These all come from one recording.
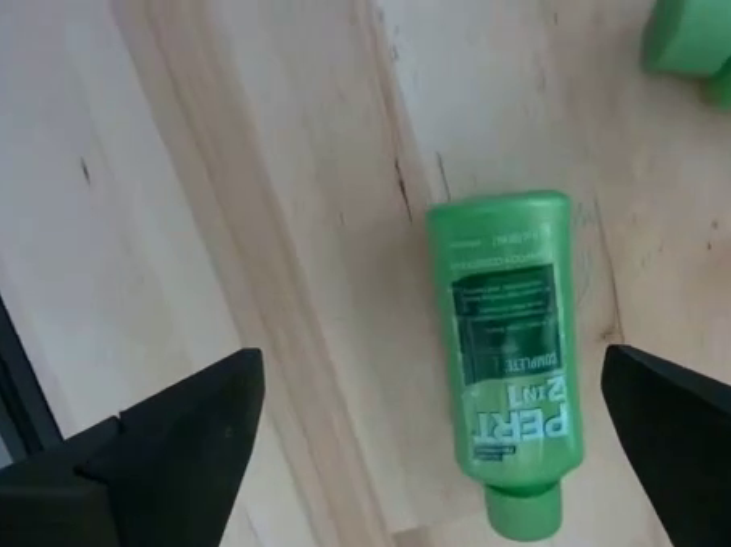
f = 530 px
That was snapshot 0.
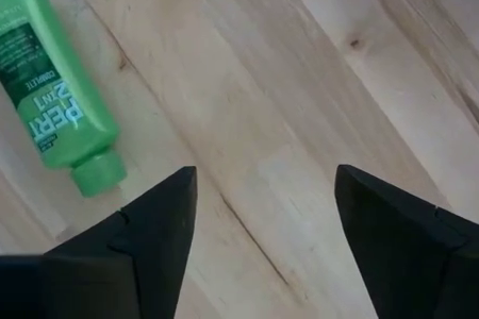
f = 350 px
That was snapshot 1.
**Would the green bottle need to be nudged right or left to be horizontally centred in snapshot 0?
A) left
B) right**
A

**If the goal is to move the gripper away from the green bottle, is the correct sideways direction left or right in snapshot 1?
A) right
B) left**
A

